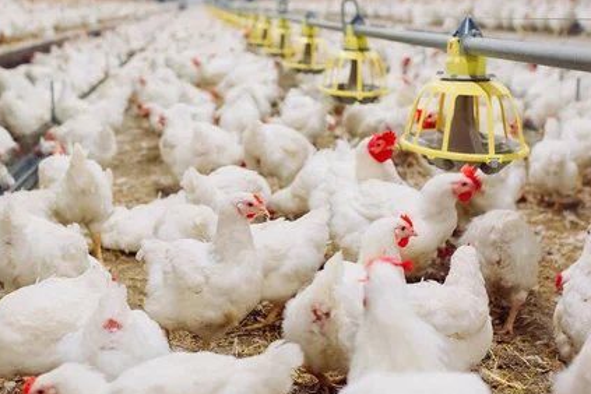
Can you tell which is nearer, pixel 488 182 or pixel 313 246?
pixel 313 246

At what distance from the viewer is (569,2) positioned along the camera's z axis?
33.3ft

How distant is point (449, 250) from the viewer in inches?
152

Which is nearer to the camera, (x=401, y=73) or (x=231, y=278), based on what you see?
(x=231, y=278)

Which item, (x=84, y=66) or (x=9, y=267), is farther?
(x=84, y=66)

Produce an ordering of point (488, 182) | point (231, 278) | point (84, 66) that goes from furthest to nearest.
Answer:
point (84, 66), point (488, 182), point (231, 278)

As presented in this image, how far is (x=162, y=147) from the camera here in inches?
212

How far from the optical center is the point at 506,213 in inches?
133

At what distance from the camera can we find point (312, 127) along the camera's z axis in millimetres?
6059

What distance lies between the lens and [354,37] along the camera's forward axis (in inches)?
162

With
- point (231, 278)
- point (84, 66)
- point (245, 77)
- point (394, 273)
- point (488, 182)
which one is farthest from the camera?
point (84, 66)

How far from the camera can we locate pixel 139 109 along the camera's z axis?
26.3 ft

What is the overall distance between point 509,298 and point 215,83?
7463mm

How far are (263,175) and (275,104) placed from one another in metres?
3.66

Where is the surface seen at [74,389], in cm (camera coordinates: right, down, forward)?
(-69, 60, 193)

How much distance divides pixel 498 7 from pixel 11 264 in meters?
10.8

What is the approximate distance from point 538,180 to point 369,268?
3.47 meters

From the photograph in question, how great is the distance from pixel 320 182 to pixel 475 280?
1.60 metres

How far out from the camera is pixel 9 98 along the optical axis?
653cm

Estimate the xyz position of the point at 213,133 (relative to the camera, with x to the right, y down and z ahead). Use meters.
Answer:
(-0.67, -0.51, 5.10)

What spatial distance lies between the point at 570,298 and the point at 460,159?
2.67 ft

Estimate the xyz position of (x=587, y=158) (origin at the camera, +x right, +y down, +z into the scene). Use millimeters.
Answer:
(2369, -311, 5338)

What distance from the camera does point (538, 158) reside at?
4.90 meters
